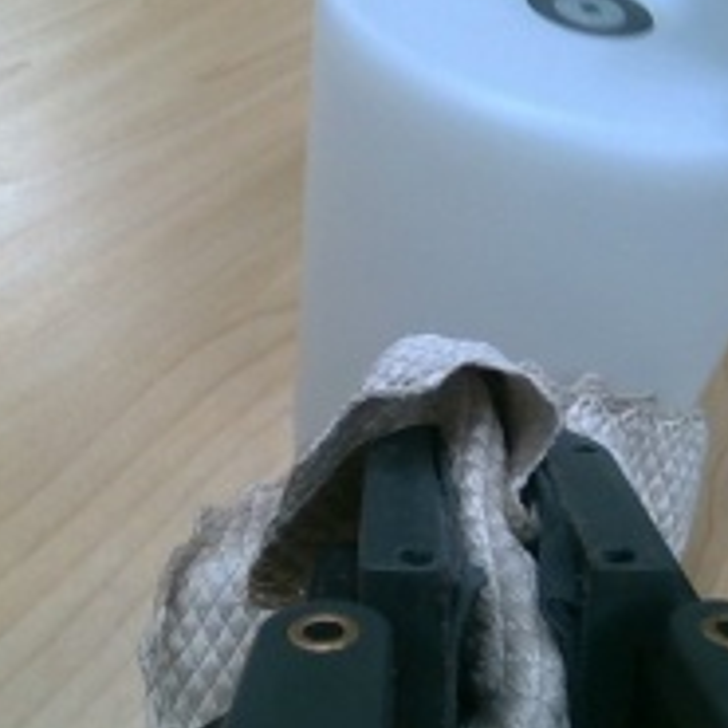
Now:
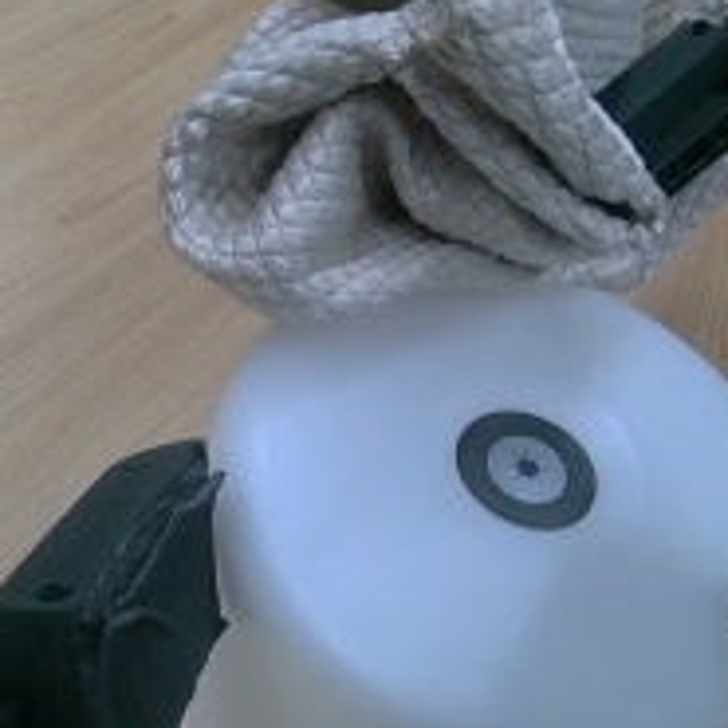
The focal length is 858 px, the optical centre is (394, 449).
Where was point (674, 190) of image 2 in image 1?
out of view
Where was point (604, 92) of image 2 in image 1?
out of view
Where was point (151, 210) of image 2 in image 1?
[278, 73]
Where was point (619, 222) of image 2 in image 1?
out of view
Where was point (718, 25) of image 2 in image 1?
out of view
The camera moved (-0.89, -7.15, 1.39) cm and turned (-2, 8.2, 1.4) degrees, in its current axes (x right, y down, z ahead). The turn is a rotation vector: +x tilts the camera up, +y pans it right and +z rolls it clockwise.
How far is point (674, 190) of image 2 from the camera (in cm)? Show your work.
Match in image 1: out of view, so can't triangulate
Depth by eye ≈ 13.7 cm
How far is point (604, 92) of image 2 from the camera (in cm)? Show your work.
Match in image 1: out of view, so can't triangulate
Depth by eye ≈ 13.0 cm
